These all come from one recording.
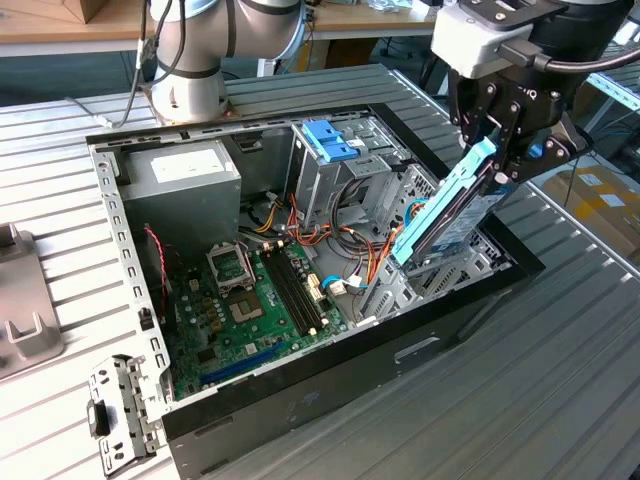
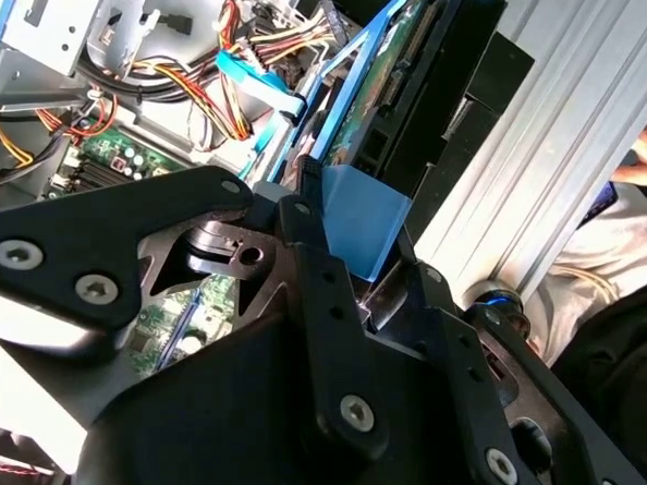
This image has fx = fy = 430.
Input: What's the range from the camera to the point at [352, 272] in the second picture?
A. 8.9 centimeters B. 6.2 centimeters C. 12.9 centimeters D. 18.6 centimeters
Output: C.
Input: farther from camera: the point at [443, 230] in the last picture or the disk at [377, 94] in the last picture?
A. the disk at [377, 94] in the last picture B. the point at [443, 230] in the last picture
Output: B.
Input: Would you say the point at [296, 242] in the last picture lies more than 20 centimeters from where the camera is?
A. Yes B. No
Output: B.
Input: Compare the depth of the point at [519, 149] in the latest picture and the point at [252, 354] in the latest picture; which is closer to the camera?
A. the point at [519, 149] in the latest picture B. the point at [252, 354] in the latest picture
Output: B.
